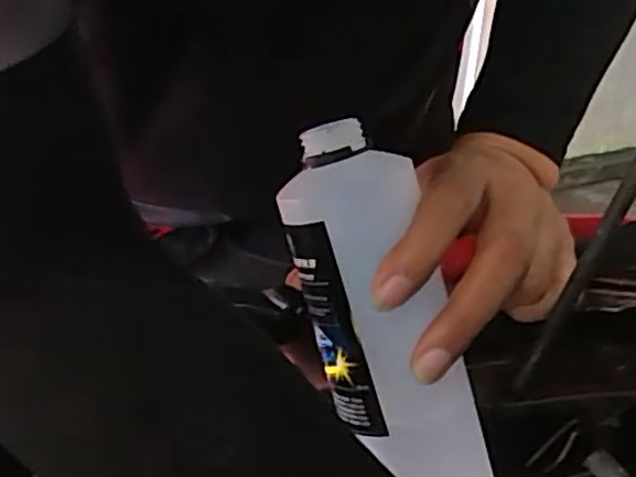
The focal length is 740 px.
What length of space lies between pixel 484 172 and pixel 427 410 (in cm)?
11.0

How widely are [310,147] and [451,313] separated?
0.091 m

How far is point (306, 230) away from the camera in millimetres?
316

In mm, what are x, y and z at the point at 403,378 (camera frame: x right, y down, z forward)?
(37, 60, 324)

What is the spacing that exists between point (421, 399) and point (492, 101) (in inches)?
7.75

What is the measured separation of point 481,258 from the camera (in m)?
0.309

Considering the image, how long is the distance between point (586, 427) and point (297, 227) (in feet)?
0.883

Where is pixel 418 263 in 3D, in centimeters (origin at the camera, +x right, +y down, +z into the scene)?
(4.0, 1.0, 29.9)

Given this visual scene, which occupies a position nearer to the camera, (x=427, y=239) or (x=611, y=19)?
(x=427, y=239)

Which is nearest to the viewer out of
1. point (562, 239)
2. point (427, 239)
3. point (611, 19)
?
point (427, 239)

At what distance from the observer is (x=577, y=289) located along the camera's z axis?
0.322 metres

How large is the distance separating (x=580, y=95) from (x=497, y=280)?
181 millimetres

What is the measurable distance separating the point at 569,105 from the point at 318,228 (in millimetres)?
205

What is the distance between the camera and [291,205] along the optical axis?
12.68 inches

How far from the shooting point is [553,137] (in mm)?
435

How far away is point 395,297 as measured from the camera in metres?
0.301

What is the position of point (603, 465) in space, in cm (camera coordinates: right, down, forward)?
(16.8, 13.4, 45.1)

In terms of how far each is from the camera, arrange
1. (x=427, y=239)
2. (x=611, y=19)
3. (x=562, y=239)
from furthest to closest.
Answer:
(x=611, y=19)
(x=562, y=239)
(x=427, y=239)

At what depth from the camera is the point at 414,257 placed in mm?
300

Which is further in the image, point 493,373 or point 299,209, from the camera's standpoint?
point 493,373

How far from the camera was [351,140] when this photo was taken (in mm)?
317

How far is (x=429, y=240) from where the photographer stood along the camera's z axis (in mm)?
301
